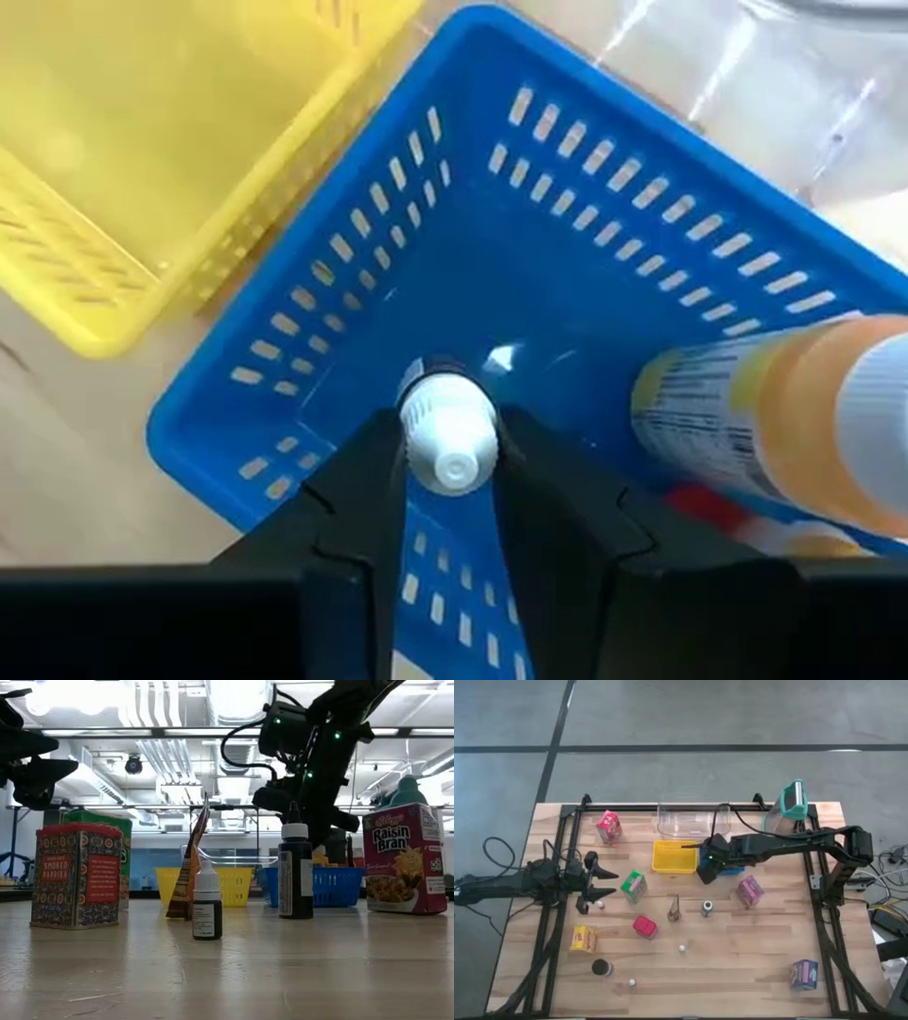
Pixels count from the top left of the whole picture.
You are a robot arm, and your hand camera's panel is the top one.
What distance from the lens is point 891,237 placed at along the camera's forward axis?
0.610ft

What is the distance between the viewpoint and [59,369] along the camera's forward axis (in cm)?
16.8

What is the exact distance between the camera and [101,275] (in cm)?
14.5

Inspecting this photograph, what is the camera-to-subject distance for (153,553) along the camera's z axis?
6.52 inches

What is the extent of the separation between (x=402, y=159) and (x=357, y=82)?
0.019 meters

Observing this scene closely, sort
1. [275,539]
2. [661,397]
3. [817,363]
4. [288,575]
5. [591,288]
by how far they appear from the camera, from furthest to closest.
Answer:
[591,288], [661,397], [817,363], [275,539], [288,575]

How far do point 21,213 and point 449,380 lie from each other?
11.8 cm

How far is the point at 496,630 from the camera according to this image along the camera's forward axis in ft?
0.494

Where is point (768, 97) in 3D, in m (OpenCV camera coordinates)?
(0.091, -0.071, 0.187)

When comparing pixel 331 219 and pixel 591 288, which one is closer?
pixel 331 219

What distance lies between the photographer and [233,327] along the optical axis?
0.114m

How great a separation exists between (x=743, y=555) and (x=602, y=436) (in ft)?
0.371

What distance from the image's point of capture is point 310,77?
0.177 m

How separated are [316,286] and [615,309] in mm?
86

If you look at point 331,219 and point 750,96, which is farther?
point 750,96

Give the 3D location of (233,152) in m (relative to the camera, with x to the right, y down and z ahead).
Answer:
(-0.064, -0.055, 0.175)

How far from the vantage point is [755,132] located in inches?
7.32
